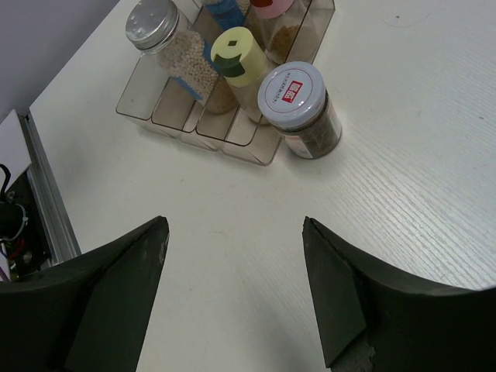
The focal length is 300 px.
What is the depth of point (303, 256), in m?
0.320
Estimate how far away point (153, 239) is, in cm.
12.5
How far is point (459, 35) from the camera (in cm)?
31.0
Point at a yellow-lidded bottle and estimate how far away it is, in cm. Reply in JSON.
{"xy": [236, 54], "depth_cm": 28.7}
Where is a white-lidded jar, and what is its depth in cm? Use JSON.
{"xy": [295, 102], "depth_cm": 26.2}
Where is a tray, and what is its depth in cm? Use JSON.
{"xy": [228, 133], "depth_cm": 40.3}
